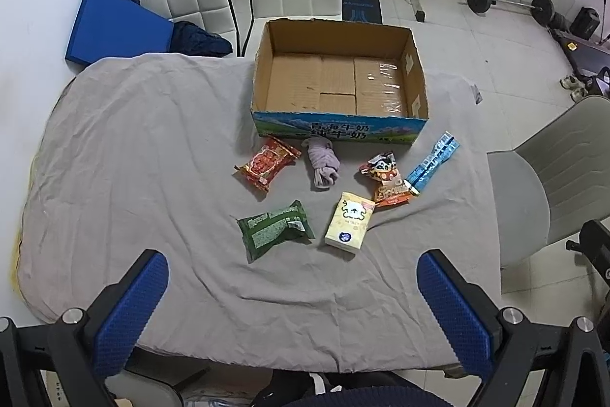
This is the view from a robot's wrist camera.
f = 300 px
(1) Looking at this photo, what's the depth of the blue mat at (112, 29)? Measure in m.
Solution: Approximately 0.811 meters.
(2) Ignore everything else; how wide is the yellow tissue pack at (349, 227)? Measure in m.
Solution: Approximately 0.064 meters.
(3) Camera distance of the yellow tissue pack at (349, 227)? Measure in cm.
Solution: Approximately 48.9 centimeters.
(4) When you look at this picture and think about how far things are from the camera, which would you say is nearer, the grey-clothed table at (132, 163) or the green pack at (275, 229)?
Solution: The green pack.
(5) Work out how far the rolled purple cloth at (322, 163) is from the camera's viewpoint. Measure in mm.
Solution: Approximately 552 millimeters.
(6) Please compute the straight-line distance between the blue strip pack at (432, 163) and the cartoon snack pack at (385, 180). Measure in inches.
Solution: Approximately 4.7 inches.
